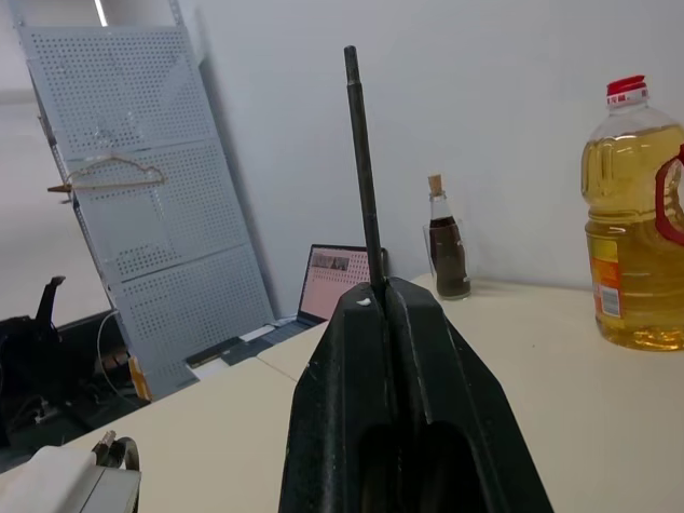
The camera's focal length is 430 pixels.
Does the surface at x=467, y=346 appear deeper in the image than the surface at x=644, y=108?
nope
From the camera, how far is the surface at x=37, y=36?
1.244 m
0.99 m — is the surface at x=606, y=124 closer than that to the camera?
yep
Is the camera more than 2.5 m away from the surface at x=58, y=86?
nope
